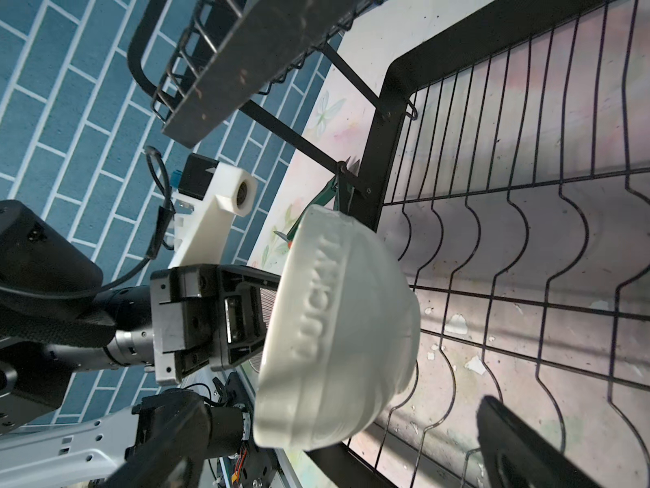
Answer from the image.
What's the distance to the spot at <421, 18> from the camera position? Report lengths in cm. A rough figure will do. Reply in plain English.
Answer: As far as I can tell, the spot at <421, 18> is 44 cm from the camera.
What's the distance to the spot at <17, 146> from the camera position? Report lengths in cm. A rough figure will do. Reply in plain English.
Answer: As far as I can tell, the spot at <17, 146> is 46 cm from the camera.
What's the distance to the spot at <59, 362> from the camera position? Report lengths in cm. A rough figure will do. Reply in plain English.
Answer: As far as I can tell, the spot at <59, 362> is 21 cm from the camera.
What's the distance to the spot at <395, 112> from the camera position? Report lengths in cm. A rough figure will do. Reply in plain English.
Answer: As far as I can tell, the spot at <395, 112> is 35 cm from the camera.
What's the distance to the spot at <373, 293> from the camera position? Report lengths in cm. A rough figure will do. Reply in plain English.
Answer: As far as I can tell, the spot at <373, 293> is 11 cm from the camera.
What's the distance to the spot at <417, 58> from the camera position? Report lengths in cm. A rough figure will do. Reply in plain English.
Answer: As far as I can tell, the spot at <417, 58> is 32 cm from the camera.
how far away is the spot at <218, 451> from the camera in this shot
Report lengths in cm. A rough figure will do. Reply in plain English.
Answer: Looking through the camera, the spot at <218, 451> is about 39 cm away.
